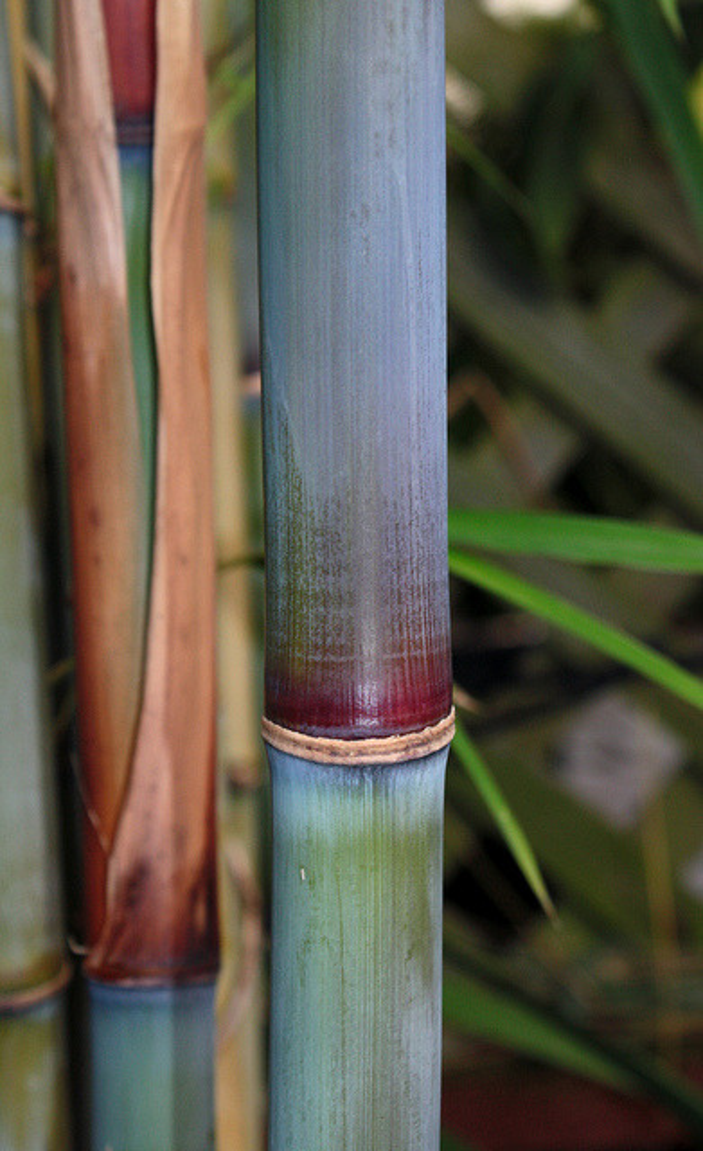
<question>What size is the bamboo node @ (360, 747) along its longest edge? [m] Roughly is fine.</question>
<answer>0.03 meters.</answer>
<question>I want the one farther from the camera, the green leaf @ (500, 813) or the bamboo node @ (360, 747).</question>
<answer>The green leaf.</answer>
